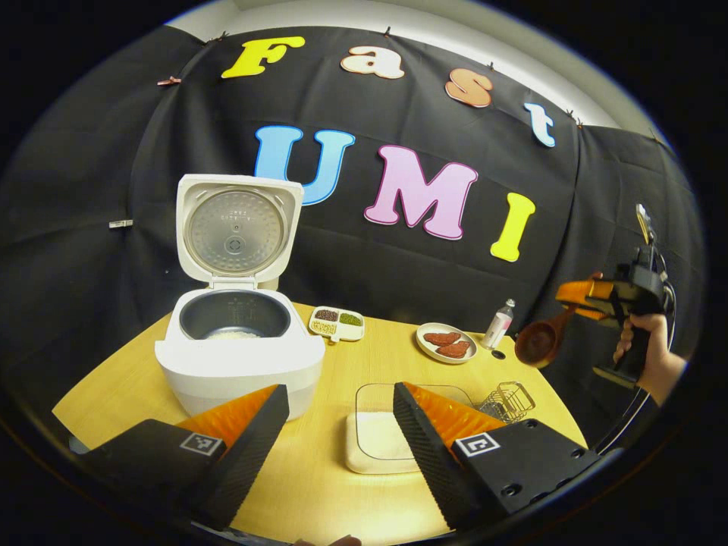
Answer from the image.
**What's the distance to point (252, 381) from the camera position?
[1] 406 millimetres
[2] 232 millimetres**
2

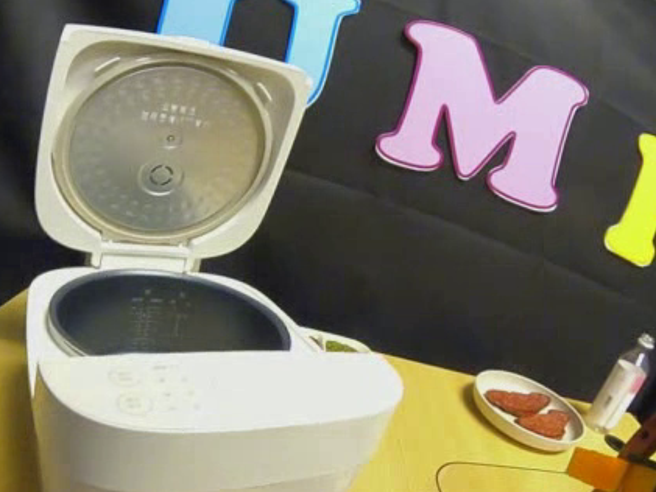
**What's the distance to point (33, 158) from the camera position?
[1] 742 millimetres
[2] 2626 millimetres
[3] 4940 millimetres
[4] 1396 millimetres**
1

